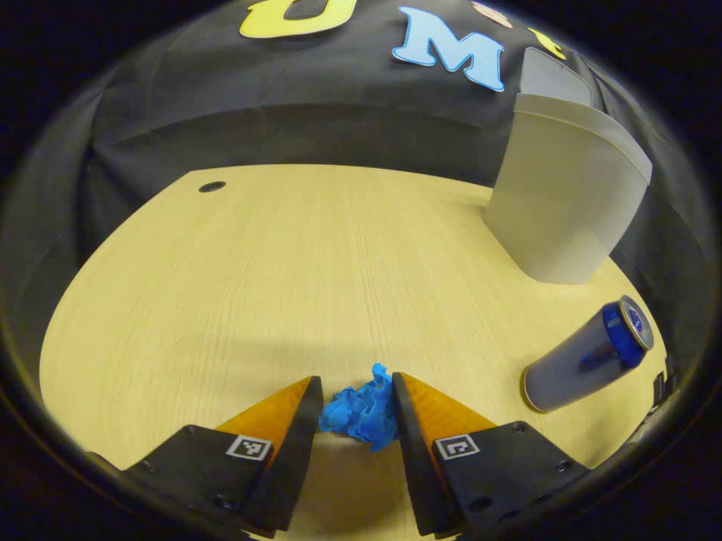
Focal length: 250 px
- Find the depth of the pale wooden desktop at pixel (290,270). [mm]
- 256 millimetres.
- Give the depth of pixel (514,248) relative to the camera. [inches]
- 13.1 inches.
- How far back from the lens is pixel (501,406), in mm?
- 149 millimetres.
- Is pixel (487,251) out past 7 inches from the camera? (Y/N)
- Y.
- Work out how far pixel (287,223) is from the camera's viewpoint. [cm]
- 33.3 centimetres.
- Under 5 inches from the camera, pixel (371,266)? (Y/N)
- N.
